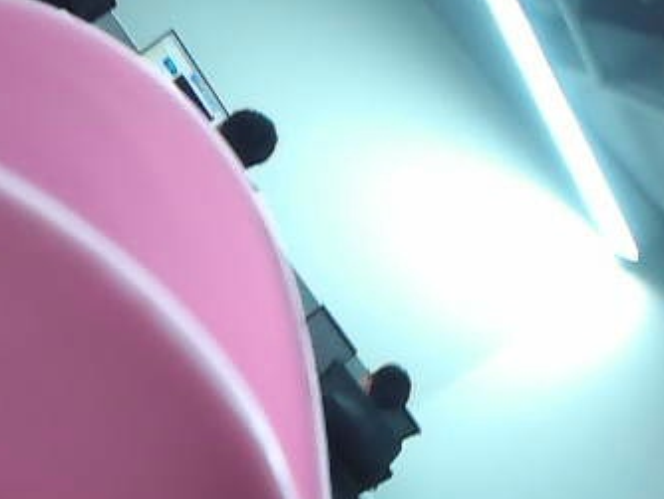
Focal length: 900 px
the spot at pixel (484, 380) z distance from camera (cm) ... 408
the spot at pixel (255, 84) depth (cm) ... 386
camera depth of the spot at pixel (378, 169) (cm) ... 402
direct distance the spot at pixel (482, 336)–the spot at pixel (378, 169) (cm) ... 92
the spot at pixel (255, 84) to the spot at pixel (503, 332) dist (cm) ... 161
